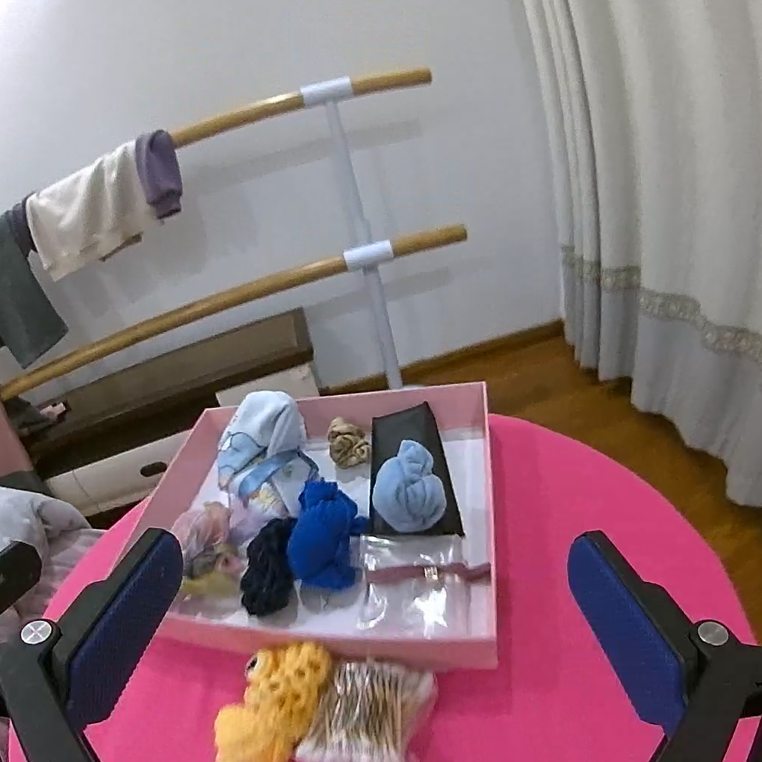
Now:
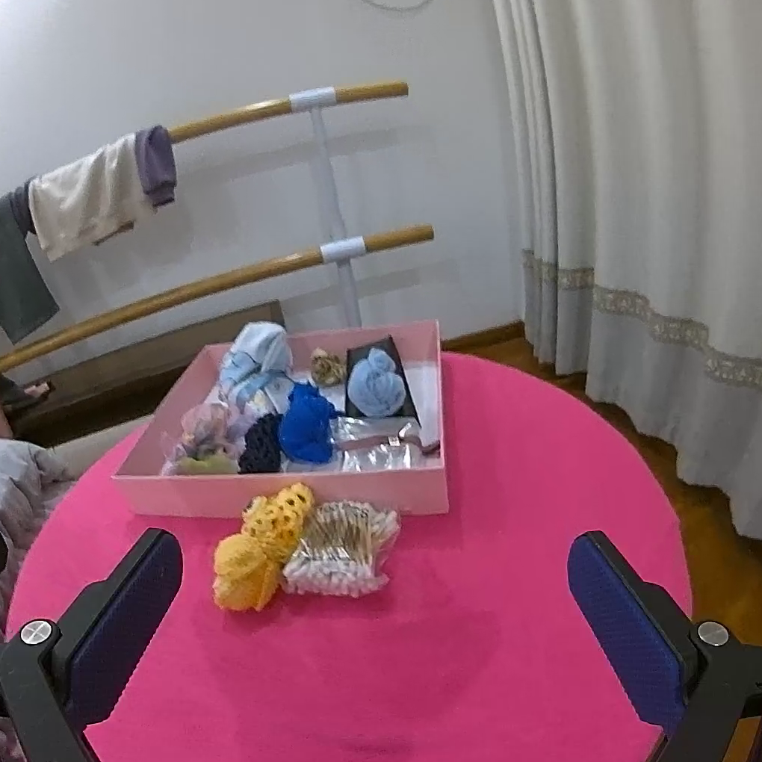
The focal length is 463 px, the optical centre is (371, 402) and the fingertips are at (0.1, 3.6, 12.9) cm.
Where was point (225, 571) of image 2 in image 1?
[227, 750]
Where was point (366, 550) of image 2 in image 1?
[395, 729]
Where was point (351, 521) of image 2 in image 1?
[377, 691]
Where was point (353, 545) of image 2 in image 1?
[379, 723]
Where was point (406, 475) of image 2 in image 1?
[447, 632]
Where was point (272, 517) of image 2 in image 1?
[278, 693]
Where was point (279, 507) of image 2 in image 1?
[286, 679]
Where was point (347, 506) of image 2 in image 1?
[371, 671]
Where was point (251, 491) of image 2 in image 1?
[254, 641]
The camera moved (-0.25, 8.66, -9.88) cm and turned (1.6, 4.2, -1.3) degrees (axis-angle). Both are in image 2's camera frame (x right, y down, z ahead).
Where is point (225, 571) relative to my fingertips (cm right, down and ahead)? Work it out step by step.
Same point in image 1: (227, 750)
Lens distortion: too large to triangulate
Depth ≈ 27.8 cm
Right of the camera ≈ -9.6 cm
Down from the camera ≈ 11.0 cm
From the fingertips = (right, down, depth) − fingertips = (-9.6, 11.0, 27.8) − (0.1, 3.6, 12.9) = (-9.7, 7.4, 14.9) cm
Is that point where the fingertips would close? no
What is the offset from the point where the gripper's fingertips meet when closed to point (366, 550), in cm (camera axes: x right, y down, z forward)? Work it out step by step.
Same point in image 1: (395, 729)
Lens distortion: too large to triangulate
Depth ≈ 29.8 cm
Right of the camera ≈ -0.4 cm
Down from the camera ≈ 9.9 cm
From the fingertips = (right, down, depth) − fingertips = (-0.4, 9.9, 29.8) − (0.1, 3.6, 12.9) = (-0.5, 6.3, 16.9) cm
Is that point where the fingertips would close? no
